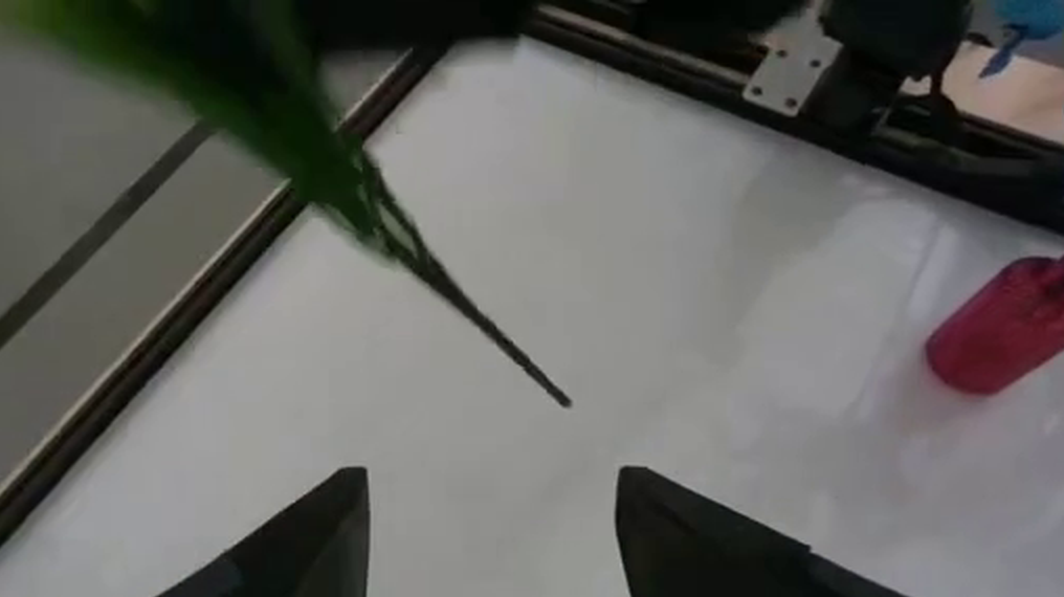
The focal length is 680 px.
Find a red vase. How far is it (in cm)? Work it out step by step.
Pixel: (1031, 313)
Endpoints: (998, 277), (1051, 357)
Size in the image = √((1051 − 998)² + (357 − 277)²) = 96 px
Actual size ≈ 6.0 cm
Depth = focal length × actual size / size in the image = 680 × 6.0 / 96 = 42.5 cm
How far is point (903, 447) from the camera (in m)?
0.487
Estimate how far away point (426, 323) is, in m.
0.568
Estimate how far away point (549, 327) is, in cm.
55.5
